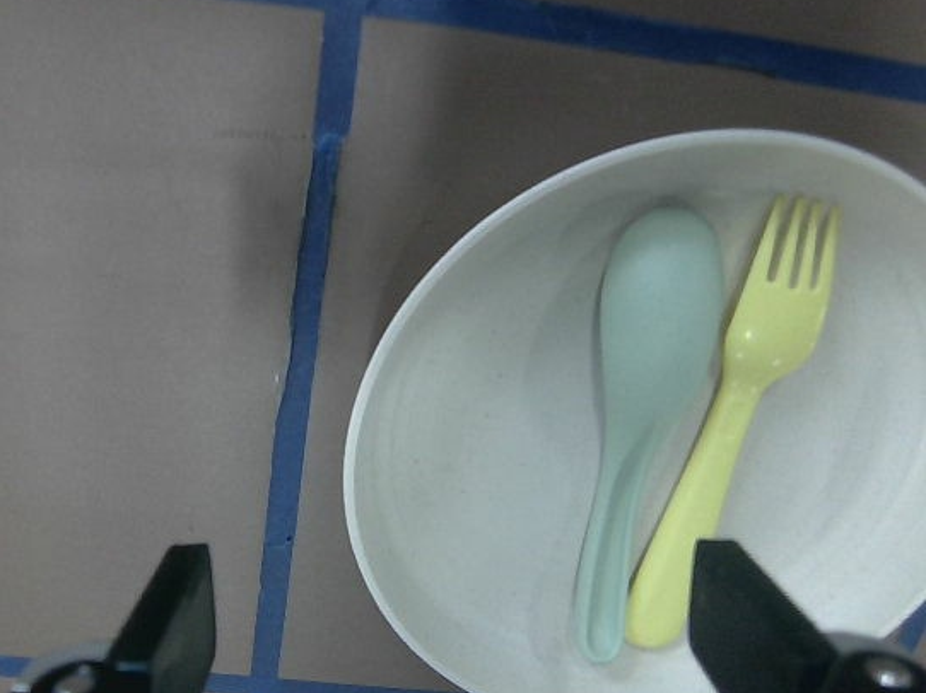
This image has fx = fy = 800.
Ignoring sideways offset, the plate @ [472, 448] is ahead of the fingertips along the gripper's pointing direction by 100 millimeters.
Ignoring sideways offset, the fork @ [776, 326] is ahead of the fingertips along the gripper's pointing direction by 80 millimeters.
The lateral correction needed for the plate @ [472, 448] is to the right.
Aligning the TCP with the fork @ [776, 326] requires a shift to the right.
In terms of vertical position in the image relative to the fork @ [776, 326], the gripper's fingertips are further down.
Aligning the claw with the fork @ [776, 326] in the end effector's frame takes 96 millimeters right and 35 millimeters up.
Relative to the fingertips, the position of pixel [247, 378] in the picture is higher.
